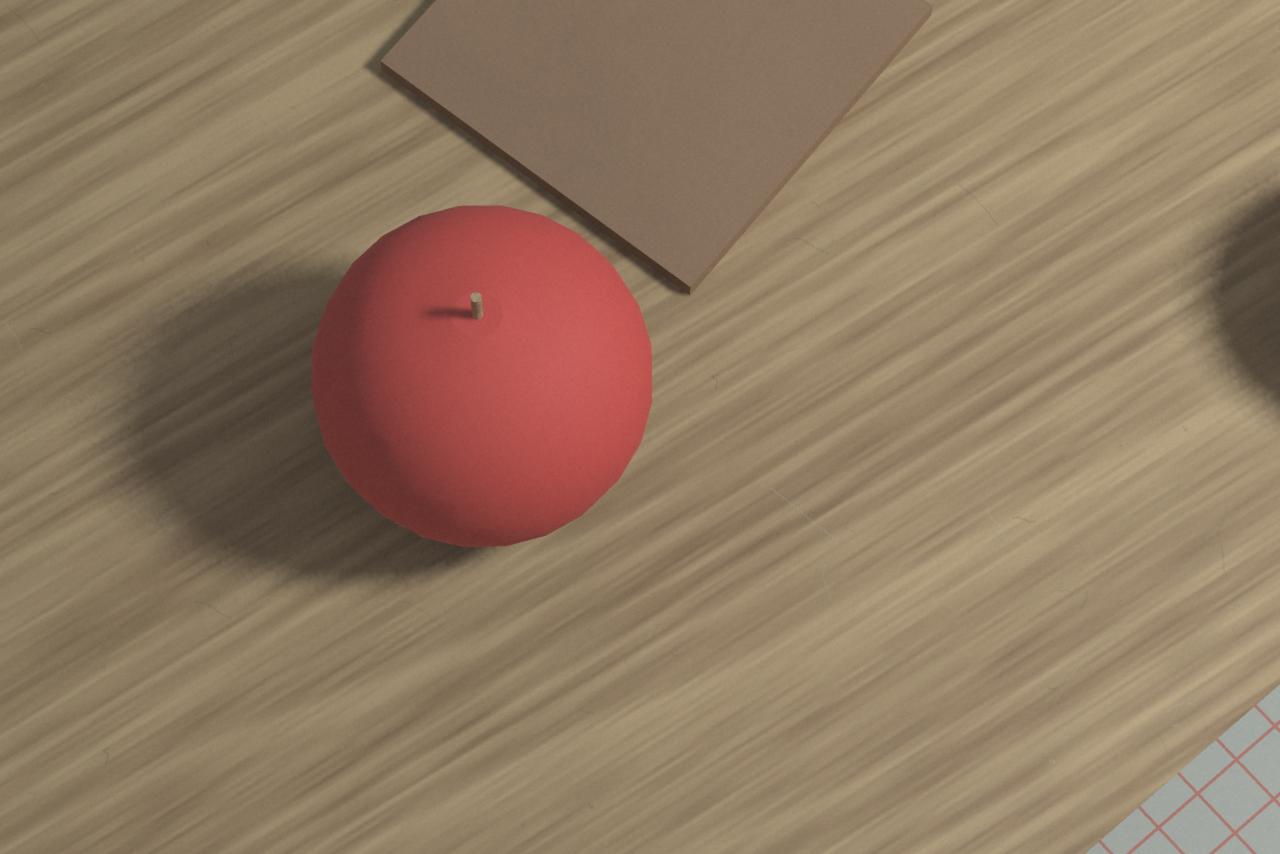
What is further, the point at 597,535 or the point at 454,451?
the point at 597,535

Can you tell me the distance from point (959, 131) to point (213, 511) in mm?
212

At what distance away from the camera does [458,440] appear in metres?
0.925

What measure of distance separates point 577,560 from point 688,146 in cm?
11.2

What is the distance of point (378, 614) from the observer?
979 mm

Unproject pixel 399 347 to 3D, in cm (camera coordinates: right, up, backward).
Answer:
(-5.5, 1.8, -92.7)

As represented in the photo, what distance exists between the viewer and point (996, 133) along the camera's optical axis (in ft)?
3.369

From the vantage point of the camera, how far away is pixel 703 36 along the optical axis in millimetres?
1030

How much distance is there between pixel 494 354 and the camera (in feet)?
3.032

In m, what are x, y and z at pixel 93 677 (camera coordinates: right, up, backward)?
(-0.131, -0.060, -0.973)

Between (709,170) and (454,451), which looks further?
(709,170)

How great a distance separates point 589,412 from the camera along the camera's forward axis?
0.932 metres

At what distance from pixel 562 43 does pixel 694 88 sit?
0.036 metres

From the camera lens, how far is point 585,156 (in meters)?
1.018

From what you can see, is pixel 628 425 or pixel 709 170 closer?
pixel 628 425

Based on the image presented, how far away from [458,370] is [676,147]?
0.402 feet

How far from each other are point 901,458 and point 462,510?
12.1 centimetres

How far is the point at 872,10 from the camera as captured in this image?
3.390ft

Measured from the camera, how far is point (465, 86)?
1.025 metres

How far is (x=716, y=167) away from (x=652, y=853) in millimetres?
177

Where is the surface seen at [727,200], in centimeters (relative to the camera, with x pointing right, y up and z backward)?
(2.2, 5.7, -101.4)
